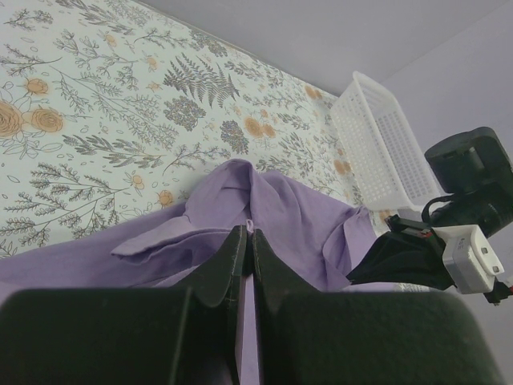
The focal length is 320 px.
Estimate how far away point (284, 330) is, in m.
0.03
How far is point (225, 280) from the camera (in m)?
0.08
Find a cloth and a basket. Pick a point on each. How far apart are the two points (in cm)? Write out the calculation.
Cloth: pixel (314, 232), depth ≈ 54.3 cm
Basket: pixel (385, 156), depth ≈ 65.6 cm
Difference across the image ≈ 22.5 cm
Depth difference = 65.6 - 54.3 = 11.3 cm
Total distance = √(difference across the image² + depth difference²) = √(22.5² + 11.3²) = 25.2 cm
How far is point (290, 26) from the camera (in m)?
0.64
